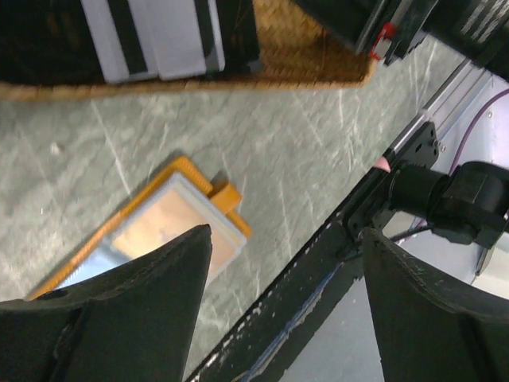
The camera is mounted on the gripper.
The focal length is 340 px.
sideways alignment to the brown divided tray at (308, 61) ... 1.2 centimetres right
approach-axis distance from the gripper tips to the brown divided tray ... 17.6 centimetres
